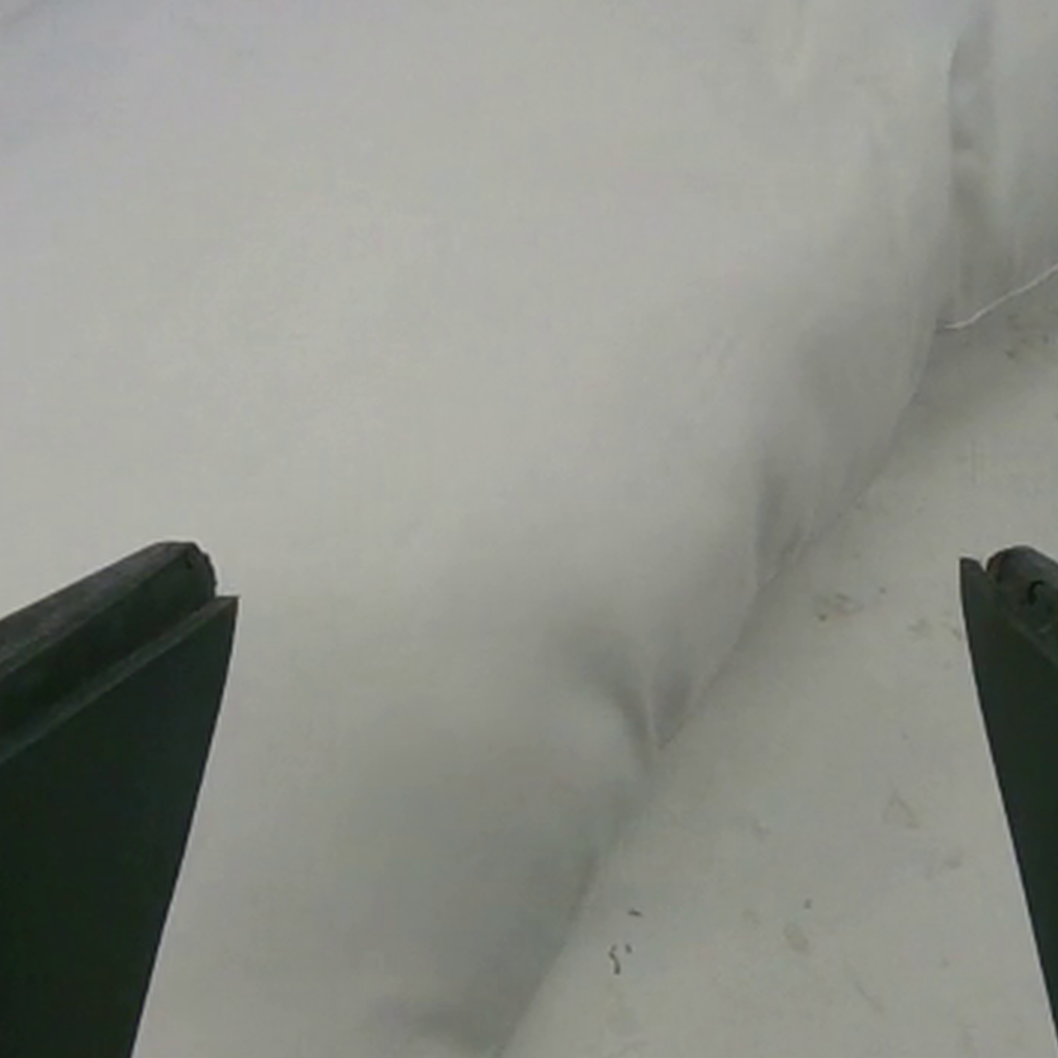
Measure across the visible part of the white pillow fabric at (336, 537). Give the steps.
Real span ≈ 26.8 cm
Edge pixels: (46, 2), (555, 939)
Span in pixels = √((555 - 46)² + (939 - 2)²) = 1066 px
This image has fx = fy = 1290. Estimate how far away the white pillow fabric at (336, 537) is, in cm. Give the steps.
Depth = focal length × real span / span in pixels = 1290 × 26.8 / 1066 = 32.4 cm
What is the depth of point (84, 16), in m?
0.32
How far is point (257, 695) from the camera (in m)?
0.27
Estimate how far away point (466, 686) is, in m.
0.28
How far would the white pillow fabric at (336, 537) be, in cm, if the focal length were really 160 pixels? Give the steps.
Depth = focal length × real span / span in pixels = 160 × 26.8 / 1066 = 4.0 cm
